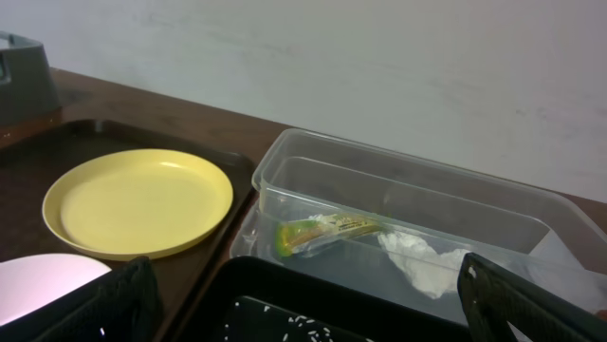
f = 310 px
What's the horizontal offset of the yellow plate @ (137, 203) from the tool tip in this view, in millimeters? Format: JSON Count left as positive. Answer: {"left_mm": 184}
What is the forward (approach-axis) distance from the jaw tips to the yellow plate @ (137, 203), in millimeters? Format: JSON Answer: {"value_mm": 224}
